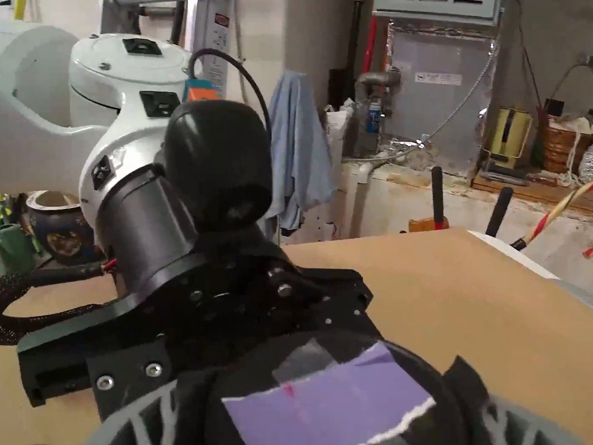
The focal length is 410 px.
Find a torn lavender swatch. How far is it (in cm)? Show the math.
Pixel: (327, 415)
Opposite edges: (244, 441), (414, 380)
Size in pixels = sqrt((414 - 244)**2 + (441 - 380)**2) = 181 px
Physical size ~ 4.7 cm
Distance from the camera = focal length * physical size / size in pixels = 410 * 4.7 / 181 = 10.6 cm
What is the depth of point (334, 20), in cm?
144.8
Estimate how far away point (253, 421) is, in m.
0.096
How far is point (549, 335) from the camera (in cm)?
27.3
